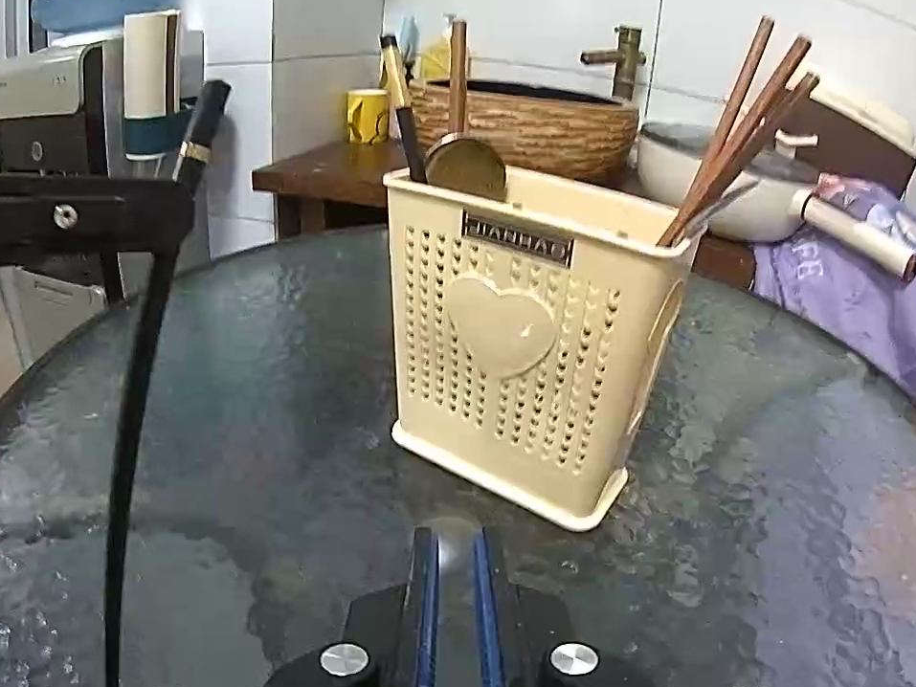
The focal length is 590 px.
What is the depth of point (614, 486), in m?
0.321
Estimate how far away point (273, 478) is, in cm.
31.9
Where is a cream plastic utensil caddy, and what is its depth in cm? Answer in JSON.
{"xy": [539, 302], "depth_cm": 24.8}
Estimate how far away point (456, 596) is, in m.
0.265
